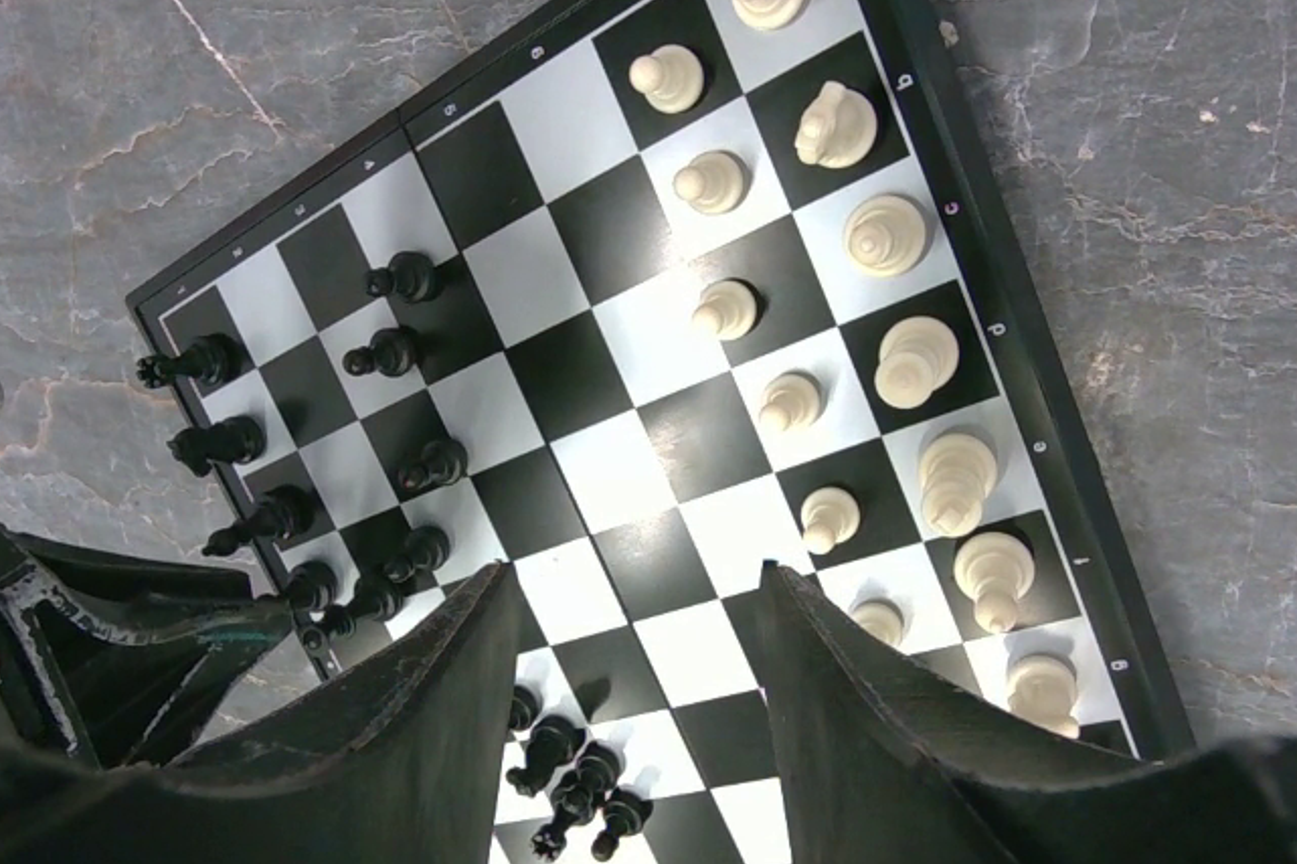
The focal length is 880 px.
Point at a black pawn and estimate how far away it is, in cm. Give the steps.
Location: (385, 357)
Edge pixels: (351, 352), (417, 352)
Span in the image = 417 − 351 = 66 px
Actual span ≈ 2.0 cm
Distance = focal length × actual span ÷ span in the image = 880 × 2.0 ÷ 66 = 26.7 cm
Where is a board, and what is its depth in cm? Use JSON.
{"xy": [630, 494], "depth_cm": 26.6}
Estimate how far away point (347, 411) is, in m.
0.296
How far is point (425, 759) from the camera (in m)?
0.088
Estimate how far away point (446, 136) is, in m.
0.252
